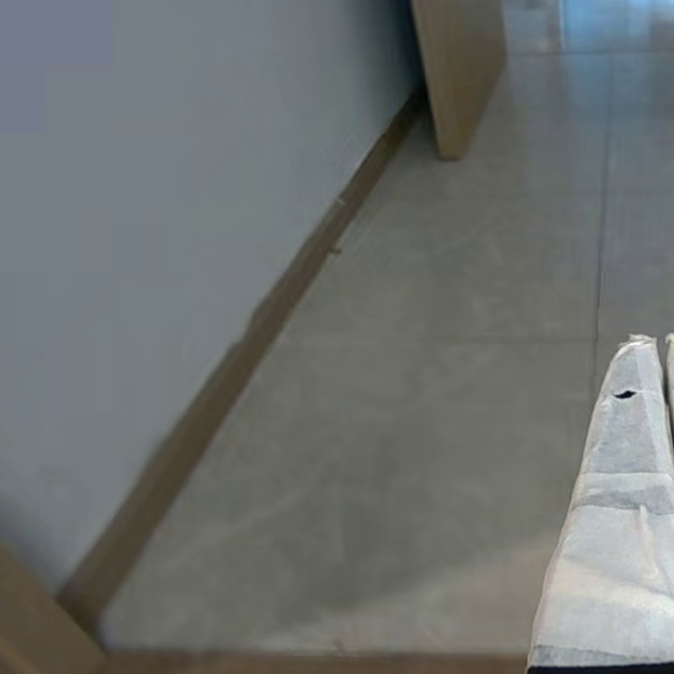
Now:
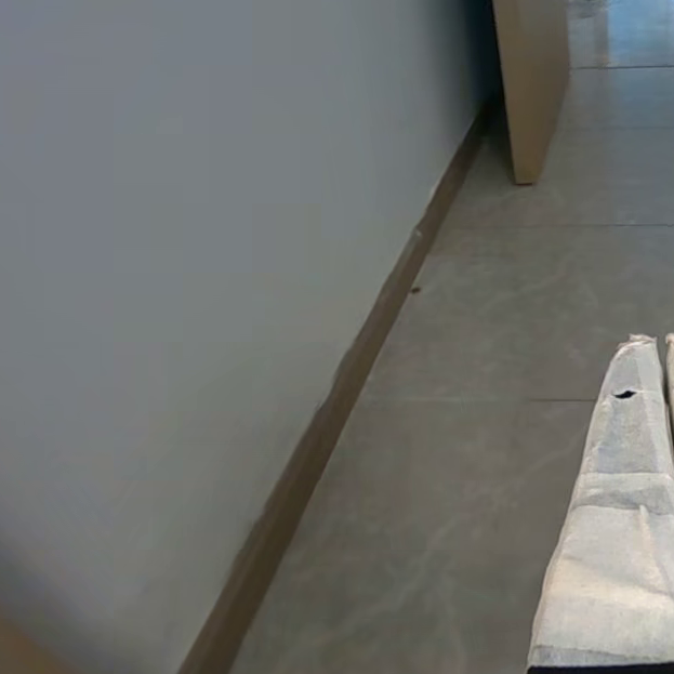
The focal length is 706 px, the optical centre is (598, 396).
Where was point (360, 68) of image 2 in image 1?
[273, 44]
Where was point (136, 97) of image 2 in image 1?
[37, 53]
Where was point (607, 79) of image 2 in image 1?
[540, 64]
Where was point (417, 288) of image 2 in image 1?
[338, 249]
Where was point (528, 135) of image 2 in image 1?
[450, 113]
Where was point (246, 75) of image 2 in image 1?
[149, 42]
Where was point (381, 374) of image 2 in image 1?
[297, 323]
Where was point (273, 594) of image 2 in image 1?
[182, 500]
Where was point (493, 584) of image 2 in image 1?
[377, 488]
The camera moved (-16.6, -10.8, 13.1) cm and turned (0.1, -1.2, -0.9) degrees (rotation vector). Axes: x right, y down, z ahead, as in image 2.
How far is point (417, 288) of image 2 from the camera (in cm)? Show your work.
In image 1: (338, 249)
Lens distortion: small
Without the rotation = (338, 249) rotated by (-0.1, 1.2, 0.9) degrees = (357, 247)
Parallax in x = 357 − 417 = -60 px
Pixels from centre = 357 − 598 = -241 px
Depth = (focal length × move right − pixels from centre × move ahead) ÷ parallax = (706 × (-16.6) − (-241) × 13.1) ÷ (-60) = (-11719.6 − (-3157.1)) ÷ (-60) = -8562.5 ÷ (-60) = 142.7 cm
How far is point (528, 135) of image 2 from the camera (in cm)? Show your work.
In image 1: (450, 113)
Lens distortion: small
Without the rotation = (450, 113) rotated by (-0.1, 1.2, 0.9) degrees = (470, 113)
Parallax in x = 470 − 528 = -58 px
Pixels from centre = 470 − 598 = -128 px
Depth = (focal length × move right − pixels from centre × move ahead) ÷ parallax = (706 × (-16.6) − (-128) × 13.1) ÷ (-58) = (-11719.6 − (-1676.8)) ÷ (-58) = -10042.8 ÷ (-58) = 173.2 cm
